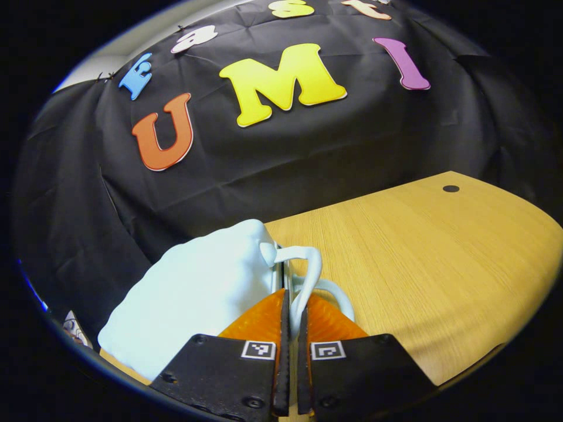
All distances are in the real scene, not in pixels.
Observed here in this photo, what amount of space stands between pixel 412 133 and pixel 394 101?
129 millimetres

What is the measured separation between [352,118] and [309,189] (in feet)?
0.878

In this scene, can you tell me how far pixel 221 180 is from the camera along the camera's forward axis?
56.1 centimetres

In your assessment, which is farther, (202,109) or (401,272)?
(202,109)

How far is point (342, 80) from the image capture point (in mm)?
397

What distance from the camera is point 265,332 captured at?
0.080 meters

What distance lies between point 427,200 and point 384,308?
338mm

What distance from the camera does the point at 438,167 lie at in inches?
17.65

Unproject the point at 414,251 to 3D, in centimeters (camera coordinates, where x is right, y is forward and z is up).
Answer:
(21.2, 24.0, -7.3)

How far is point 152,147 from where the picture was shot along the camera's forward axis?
551mm

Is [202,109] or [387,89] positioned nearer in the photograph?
[387,89]

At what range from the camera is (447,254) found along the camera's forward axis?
0.196 metres

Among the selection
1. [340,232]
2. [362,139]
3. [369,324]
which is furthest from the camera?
[362,139]

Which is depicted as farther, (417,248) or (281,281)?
(417,248)

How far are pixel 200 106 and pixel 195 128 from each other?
0.087 m

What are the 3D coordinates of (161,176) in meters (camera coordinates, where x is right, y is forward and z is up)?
(-0.445, 0.582, 0.147)

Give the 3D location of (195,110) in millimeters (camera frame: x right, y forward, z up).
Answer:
(-291, 490, 375)

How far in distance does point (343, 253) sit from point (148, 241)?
812mm

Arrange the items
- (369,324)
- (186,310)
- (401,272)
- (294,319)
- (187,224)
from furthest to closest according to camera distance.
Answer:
(187,224)
(401,272)
(369,324)
(186,310)
(294,319)

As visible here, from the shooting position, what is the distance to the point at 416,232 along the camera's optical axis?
0.911ft

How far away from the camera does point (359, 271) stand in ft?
0.837

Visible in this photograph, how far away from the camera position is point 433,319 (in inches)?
4.78

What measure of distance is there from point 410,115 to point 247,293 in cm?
65.5
